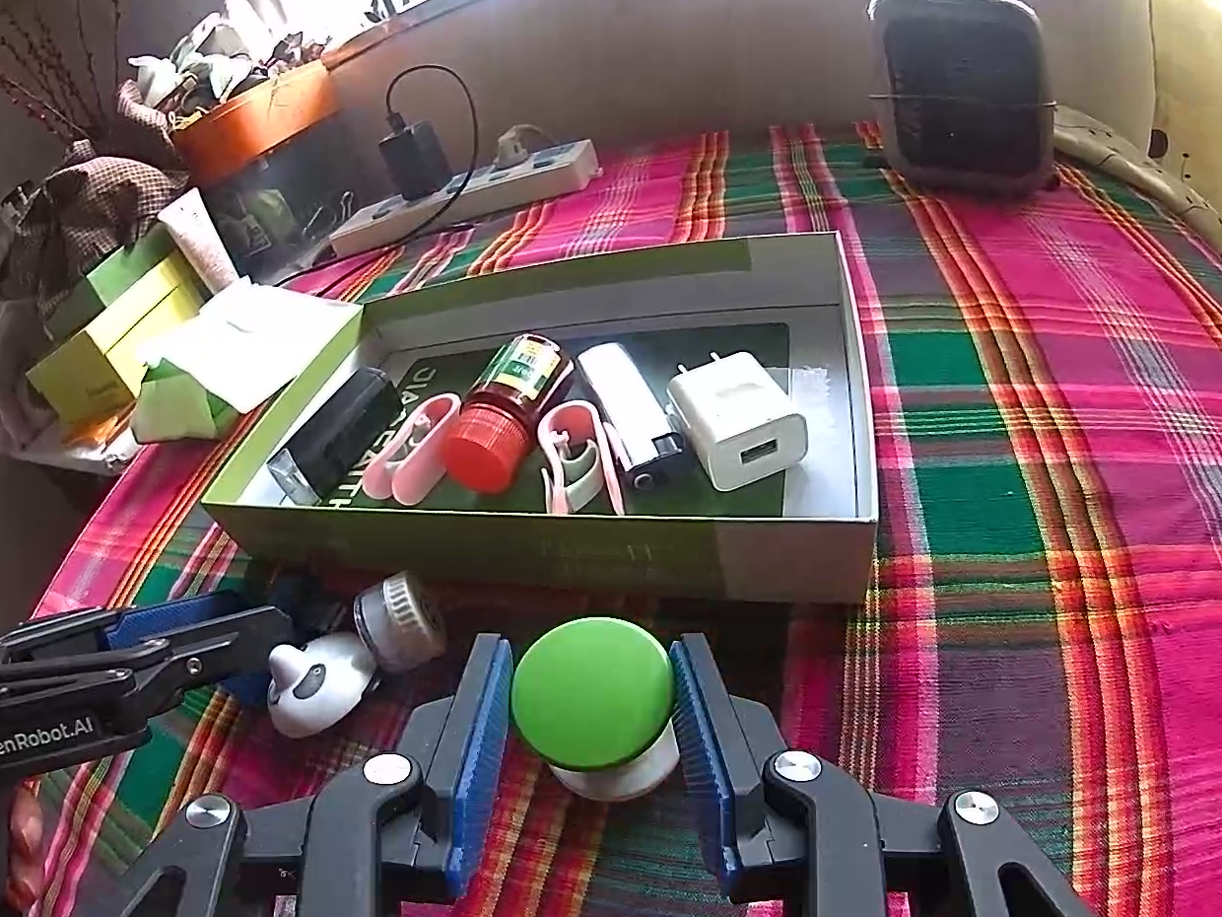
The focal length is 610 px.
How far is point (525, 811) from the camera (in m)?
0.138
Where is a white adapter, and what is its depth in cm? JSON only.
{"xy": [743, 429], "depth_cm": 17.2}
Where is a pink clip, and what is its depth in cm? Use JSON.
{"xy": [409, 464], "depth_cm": 21.7}
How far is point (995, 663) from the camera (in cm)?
12.3
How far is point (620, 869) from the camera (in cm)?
12.1
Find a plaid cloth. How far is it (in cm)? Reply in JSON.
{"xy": [1060, 371], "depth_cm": 17.7}
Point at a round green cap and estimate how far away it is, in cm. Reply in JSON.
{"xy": [595, 682], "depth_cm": 11.3}
